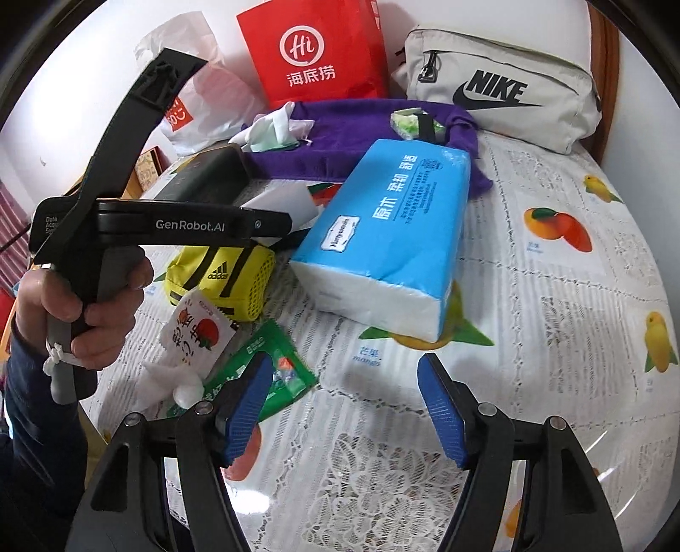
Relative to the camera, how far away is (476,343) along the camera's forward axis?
151mm

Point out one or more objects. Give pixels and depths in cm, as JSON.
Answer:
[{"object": "blue tissue pack", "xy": [383, 238], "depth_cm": 13.7}, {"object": "fruit-print tablecloth", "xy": [553, 319], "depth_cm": 14.6}, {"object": "green sachet", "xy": [284, 390], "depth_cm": 15.5}]

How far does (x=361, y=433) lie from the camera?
134 millimetres

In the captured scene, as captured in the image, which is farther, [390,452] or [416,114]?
[416,114]

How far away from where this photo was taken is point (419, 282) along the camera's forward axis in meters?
0.122

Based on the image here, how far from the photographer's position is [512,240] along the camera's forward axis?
0.190 m

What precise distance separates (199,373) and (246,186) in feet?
0.813

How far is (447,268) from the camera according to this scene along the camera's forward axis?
4.93 inches

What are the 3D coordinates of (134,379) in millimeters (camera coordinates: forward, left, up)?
(178, 203, -87)

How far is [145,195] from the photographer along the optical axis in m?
0.420

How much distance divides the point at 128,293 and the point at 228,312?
76 mm

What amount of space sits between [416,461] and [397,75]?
52.8cm

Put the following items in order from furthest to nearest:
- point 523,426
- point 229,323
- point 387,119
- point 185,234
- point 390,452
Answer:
1. point 387,119
2. point 229,323
3. point 390,452
4. point 185,234
5. point 523,426

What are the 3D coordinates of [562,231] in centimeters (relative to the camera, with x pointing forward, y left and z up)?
(18.6, -21.1, 5.6)

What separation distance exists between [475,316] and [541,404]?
7.7 centimetres

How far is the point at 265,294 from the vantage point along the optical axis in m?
0.204

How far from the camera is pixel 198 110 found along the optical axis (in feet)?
1.172

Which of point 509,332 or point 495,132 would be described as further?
point 495,132
